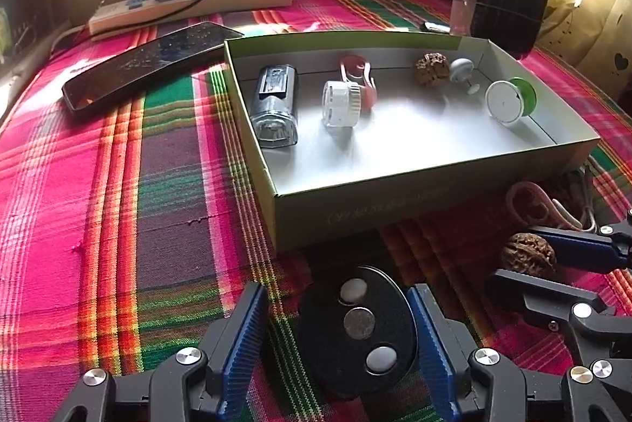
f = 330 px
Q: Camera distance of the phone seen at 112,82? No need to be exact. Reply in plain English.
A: Its depth is about 8 in.
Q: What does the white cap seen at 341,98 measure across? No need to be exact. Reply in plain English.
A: About 1 in across.
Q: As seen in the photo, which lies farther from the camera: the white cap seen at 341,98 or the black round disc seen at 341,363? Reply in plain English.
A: The farther one is the white cap.
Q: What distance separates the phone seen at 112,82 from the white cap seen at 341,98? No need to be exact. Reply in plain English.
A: Close to 7 in.
